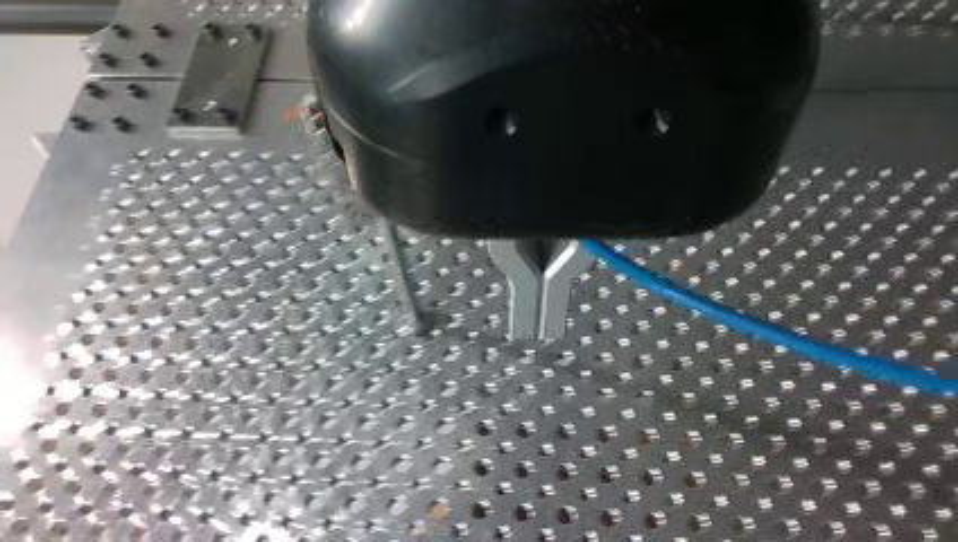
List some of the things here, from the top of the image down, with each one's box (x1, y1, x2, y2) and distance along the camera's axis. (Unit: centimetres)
1. rectangular metal plate: [167, 23, 269, 138], 46.0 cm
2. thin metal rod: [380, 219, 427, 334], 34.3 cm

